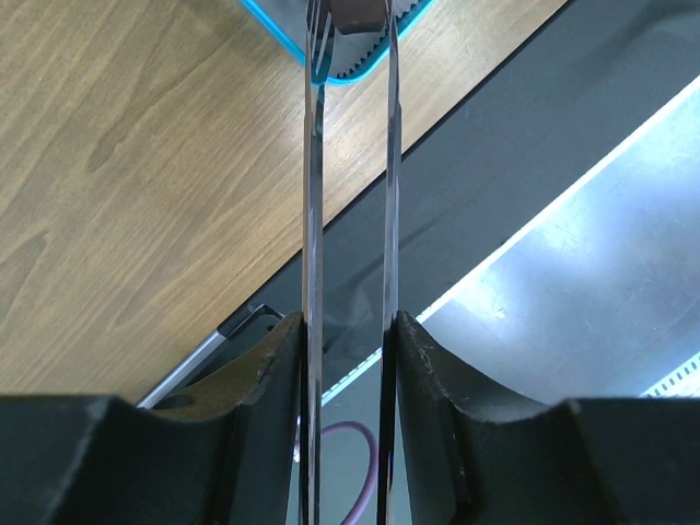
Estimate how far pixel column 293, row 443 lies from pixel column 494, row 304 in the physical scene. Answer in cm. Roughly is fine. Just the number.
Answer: 31
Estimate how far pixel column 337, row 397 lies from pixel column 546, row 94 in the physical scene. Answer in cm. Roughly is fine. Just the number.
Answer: 31
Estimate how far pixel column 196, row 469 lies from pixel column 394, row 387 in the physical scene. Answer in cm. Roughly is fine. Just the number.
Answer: 9
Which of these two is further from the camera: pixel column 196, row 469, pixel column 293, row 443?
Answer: pixel column 293, row 443
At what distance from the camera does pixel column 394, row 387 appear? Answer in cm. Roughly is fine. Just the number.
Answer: 13
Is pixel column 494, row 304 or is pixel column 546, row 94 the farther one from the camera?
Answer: pixel column 494, row 304
